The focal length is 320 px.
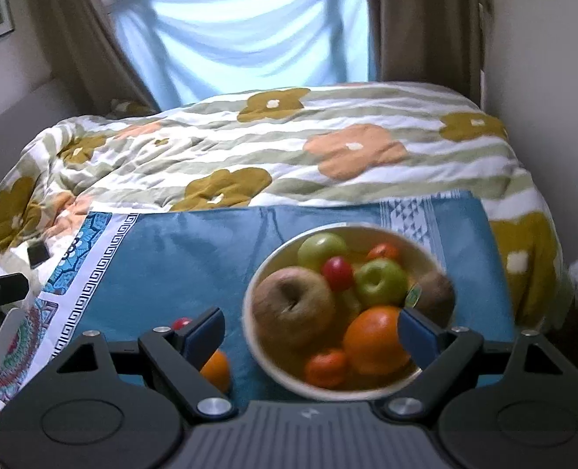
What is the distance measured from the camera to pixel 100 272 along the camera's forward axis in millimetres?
435

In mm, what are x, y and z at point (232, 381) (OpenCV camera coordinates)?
(-56, 141, 288)

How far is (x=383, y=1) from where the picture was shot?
1.061 metres

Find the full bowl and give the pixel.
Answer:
(261, 272)

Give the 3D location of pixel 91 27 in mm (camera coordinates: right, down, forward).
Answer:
(-1068, -1087, 1217)

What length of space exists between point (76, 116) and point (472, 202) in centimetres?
194.9

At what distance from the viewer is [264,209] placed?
0.471 m

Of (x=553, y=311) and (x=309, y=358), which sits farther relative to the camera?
(x=553, y=311)

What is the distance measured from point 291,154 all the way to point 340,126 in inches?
8.29

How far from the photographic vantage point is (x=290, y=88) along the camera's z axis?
4.104ft

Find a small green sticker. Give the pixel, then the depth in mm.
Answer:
(414,293), 267 mm

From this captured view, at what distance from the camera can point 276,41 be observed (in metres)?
1.408

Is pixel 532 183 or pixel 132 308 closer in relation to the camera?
pixel 132 308

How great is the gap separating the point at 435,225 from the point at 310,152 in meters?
0.581

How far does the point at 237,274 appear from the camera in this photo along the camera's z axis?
39.0cm

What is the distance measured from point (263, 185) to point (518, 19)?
105.6 centimetres

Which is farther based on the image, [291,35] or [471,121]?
[291,35]

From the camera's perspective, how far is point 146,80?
158.2 cm

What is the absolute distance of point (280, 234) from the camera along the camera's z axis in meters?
0.425
